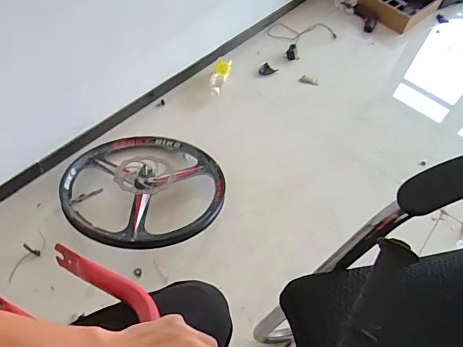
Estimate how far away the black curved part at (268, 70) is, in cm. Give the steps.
Opposite edges: (263, 64), (275, 72)
Physical size: about 5.7 cm
Apparent size = sqrt((275 - 263)^2 + (72 - 64)^2) = 14 px
Focal length: about 410 px
Depth = focal length * physical size / apparent size = 410 * 5.7 / 14 = 166.9 cm
